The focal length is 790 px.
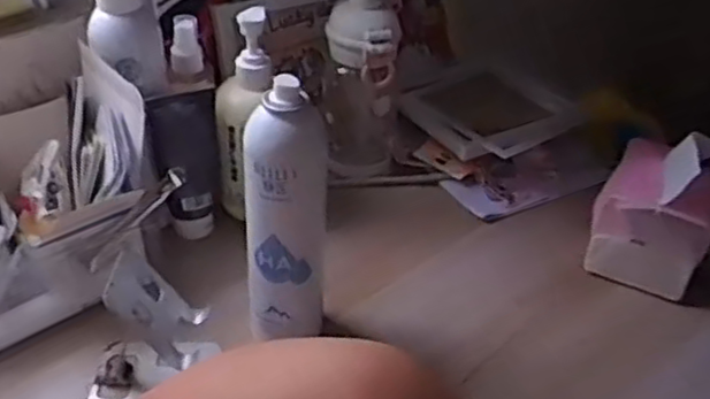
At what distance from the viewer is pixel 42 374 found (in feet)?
2.020

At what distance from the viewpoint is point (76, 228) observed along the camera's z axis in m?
0.619

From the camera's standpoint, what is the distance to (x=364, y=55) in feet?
2.400

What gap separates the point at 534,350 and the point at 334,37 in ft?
1.117

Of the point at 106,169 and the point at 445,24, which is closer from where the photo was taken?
the point at 106,169

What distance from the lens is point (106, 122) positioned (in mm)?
636

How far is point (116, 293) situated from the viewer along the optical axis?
530 mm

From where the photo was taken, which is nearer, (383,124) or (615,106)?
(383,124)

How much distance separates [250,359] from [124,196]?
0.314m

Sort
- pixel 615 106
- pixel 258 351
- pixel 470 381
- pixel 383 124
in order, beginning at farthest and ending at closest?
pixel 615 106
pixel 383 124
pixel 470 381
pixel 258 351

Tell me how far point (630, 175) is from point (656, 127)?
29.9cm

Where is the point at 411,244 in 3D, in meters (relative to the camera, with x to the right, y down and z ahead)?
(0.053, 0.042, 0.747)

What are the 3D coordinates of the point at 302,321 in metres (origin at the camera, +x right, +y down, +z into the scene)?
(-0.041, 0.094, 0.612)

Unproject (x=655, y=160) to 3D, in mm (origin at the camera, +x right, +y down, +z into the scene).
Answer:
(264, -34, 686)

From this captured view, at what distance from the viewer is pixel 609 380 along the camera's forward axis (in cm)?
65.7

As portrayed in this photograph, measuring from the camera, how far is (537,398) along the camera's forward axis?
675mm

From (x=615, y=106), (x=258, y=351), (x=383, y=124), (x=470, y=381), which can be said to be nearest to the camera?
(x=258, y=351)

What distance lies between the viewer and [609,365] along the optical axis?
0.659 meters

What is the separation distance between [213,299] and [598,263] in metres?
0.343

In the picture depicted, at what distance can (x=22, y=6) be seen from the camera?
2.223 feet

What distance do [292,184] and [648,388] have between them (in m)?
0.350

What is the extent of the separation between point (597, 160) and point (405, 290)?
0.935 feet

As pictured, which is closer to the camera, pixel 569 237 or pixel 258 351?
pixel 258 351
